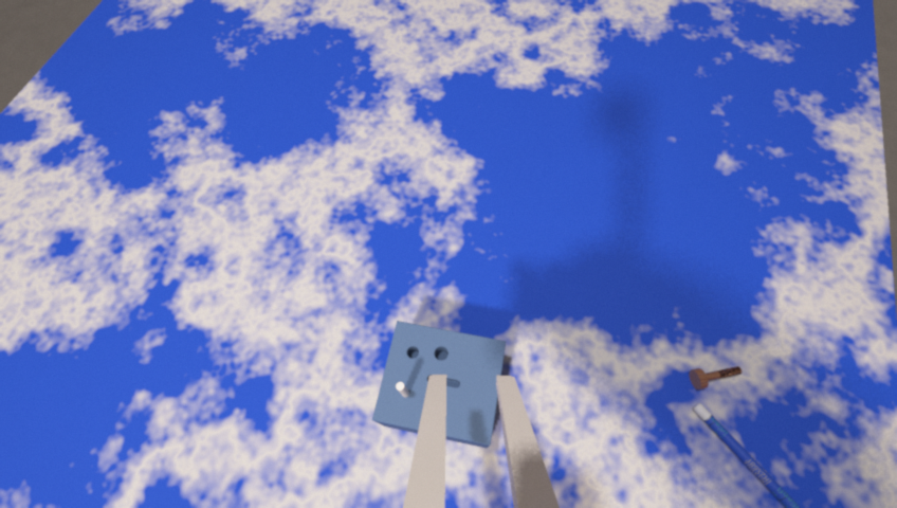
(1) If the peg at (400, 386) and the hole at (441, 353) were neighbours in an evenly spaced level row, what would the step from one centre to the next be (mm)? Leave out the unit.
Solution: 34
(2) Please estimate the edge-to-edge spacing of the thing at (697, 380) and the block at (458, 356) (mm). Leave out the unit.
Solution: 137
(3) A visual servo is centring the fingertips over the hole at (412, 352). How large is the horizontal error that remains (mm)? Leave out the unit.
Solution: 51
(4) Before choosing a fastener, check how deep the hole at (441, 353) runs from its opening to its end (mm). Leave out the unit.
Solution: 14
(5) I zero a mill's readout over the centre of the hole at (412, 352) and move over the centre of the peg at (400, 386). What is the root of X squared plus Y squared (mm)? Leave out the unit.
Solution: 26
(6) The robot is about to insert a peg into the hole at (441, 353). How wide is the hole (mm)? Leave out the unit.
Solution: 9
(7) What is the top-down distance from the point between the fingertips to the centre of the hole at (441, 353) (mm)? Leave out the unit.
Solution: 40
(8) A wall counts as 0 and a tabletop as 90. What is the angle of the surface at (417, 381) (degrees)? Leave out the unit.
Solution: 90
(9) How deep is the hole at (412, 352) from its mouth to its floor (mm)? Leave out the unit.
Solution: 14
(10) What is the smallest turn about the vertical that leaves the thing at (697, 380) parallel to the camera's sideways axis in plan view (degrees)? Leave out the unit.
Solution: 11
